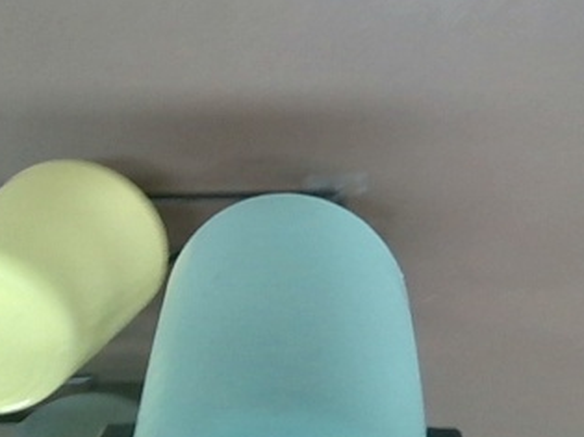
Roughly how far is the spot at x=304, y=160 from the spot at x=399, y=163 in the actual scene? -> The distance is about 4.9 cm.
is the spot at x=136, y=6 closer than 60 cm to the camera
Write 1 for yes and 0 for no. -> 1
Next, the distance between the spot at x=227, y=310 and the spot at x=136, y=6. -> Looks like 23.8 cm.
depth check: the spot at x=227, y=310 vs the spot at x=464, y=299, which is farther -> The spot at x=464, y=299 is further.
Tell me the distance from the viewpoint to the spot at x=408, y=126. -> About 36.4 cm from the camera.
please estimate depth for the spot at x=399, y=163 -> Roughly 37.0 cm.
